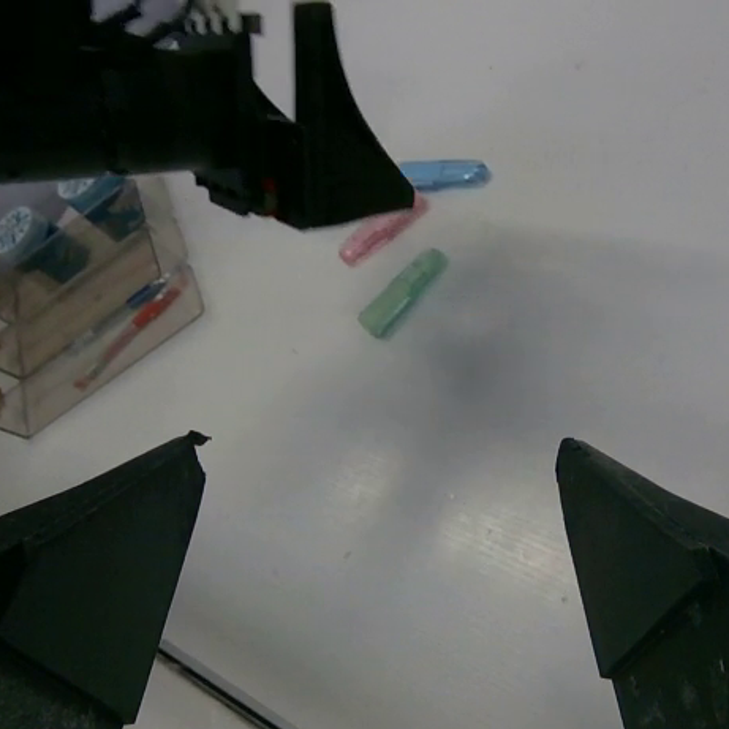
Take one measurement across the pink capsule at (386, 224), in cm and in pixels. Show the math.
Real size ≈ 8.6 cm
Edge pixels: (340, 257), (424, 198)
Size in the image = sqrt((424 - 340)^2 + (257 - 198)^2) = 103 px
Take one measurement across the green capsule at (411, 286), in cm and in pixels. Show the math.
Real size ≈ 8.5 cm
Edge pixels: (367, 331), (443, 255)
Size in the image = sqrt((443 - 367)^2 + (331 - 255)^2) = 107 px
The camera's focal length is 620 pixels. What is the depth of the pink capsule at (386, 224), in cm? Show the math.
Distance from the camera = focal length * real size / size in the image = 620 * 8.6 / 103 = 51.8 cm
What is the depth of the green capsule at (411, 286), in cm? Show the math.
Distance from the camera = focal length * real size / size in the image = 620 * 8.5 / 107 = 49.3 cm
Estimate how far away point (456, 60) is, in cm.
58.5
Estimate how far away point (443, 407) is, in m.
0.438
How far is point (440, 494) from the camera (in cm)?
41.3
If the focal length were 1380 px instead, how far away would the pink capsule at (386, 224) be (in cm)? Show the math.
Distance from the camera = focal length * real size / size in the image = 1380 * 8.6 / 103 = 115.2 cm
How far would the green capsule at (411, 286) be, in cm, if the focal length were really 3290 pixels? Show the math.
Distance from the camera = focal length * real size / size in the image = 3290 * 8.5 / 107 = 261.4 cm
